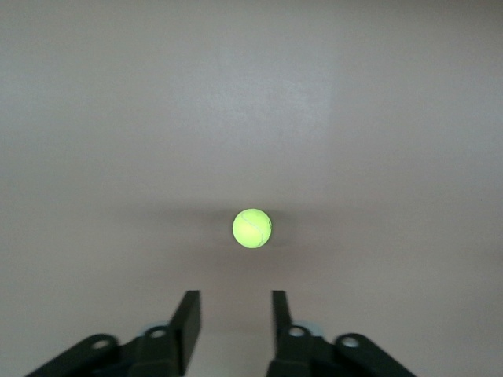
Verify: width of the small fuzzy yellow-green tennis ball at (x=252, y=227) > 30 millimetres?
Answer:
yes
